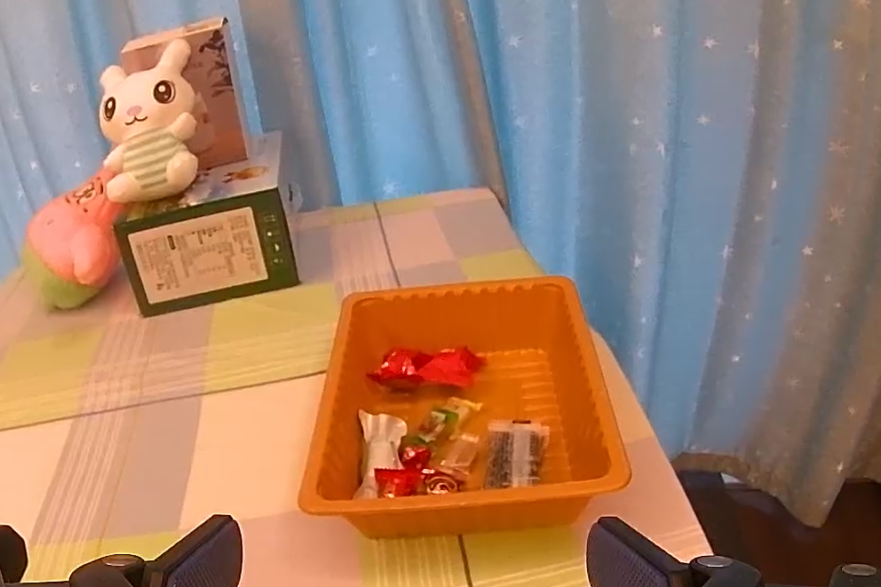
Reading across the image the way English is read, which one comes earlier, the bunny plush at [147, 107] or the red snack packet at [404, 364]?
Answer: the bunny plush
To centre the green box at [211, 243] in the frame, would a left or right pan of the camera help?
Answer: left
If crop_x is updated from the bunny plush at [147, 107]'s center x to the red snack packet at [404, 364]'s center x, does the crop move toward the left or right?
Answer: right
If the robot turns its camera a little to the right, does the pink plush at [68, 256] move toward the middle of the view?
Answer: no
